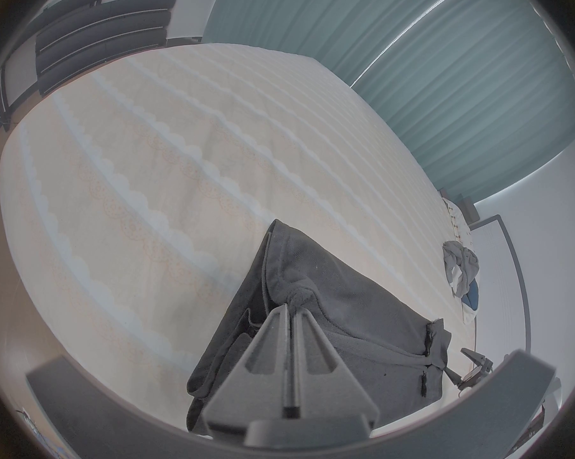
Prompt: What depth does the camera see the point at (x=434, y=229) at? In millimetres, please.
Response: 546 millimetres.

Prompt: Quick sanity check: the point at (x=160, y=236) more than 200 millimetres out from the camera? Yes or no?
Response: No.

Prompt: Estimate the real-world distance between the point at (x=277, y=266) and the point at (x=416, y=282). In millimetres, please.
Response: 348 millimetres.

